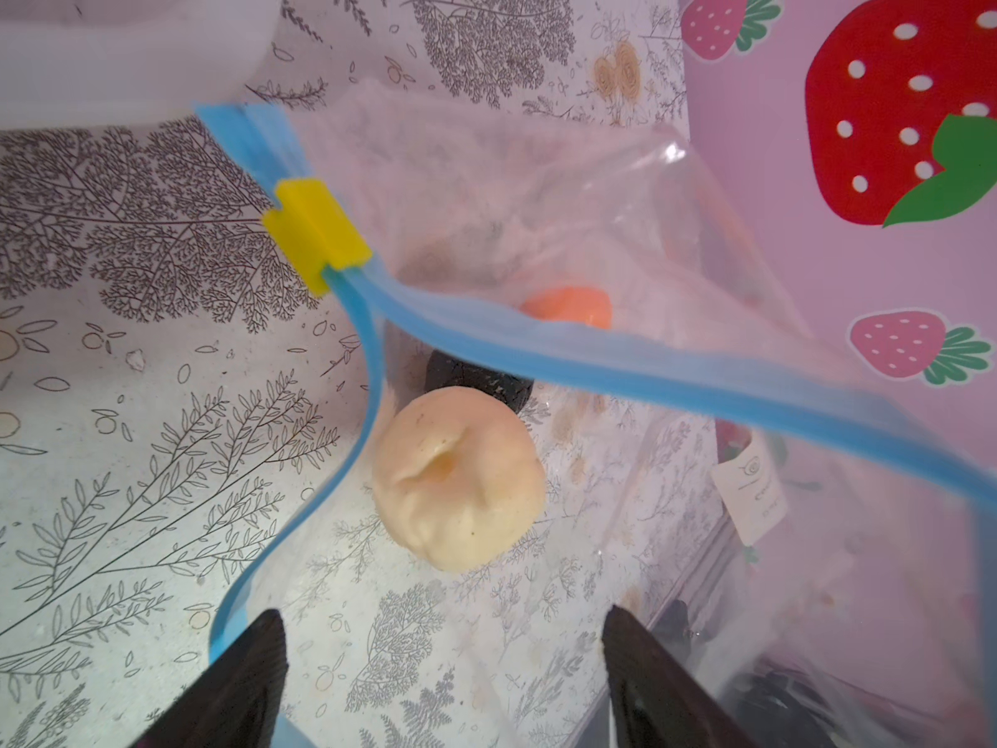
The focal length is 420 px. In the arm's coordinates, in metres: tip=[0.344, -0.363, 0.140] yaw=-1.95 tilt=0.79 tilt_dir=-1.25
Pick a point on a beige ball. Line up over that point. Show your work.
Beige ball: pixel (459, 471)
Where the gripper would land: (274, 514)
Offset right in the picture ≈ 0.038 m
Offset up in the picture ≈ 0.025 m
Picture right, in the arm's axes = (cos(yaw), sin(yaw)) = (cos(-1.95), sin(-1.95)) = (-0.370, -0.929)
Picture up, in the arm's axes = (-sin(yaw), cos(yaw)) = (0.929, -0.370)
Move = offset right × picture right + offset up × picture up = 0.038 × (-0.370, -0.929) + 0.025 × (0.929, -0.370) = (0.009, -0.045) m
Target = tip + move = (0.344, -0.363) + (0.009, -0.045) = (0.353, -0.408) m
Distance to move = √(0.009² + (-0.045)²) = 0.046 m
Lined up before moving (within 0.02 m)? 0.046 ≥ 0.02, so no
